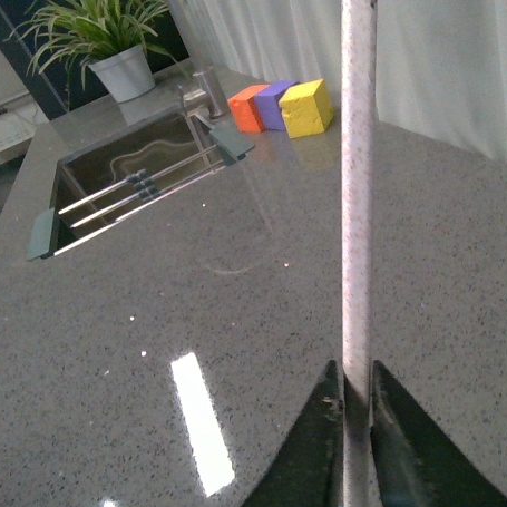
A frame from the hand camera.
Carrying the potted plant to the yellow block seen at (305, 106) means a horizontal move to the right in the frame.
the depth move for the potted plant to reach the yellow block seen at (305, 106), relative to the camera, is closer
